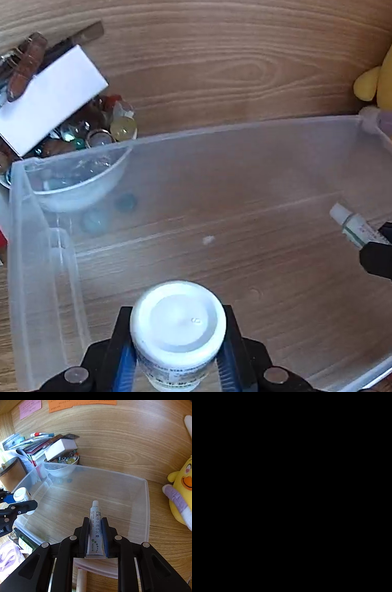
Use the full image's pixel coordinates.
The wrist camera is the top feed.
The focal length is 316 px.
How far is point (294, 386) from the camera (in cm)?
7.1
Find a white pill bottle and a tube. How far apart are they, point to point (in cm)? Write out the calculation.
White pill bottle: at (178, 331), depth ≈ 9.2 cm
Tube: at (355, 226), depth ≈ 15.9 cm
Difference across the image ≈ 10.6 cm
Depth difference = 15.9 - 9.2 = 6.7 cm
Distance = sqrt(difference across the image^2 + depth difference^2) = sqrt(10.6^2 + 6.7^2) = 12.5 cm
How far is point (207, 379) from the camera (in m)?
0.165
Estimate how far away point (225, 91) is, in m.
0.282
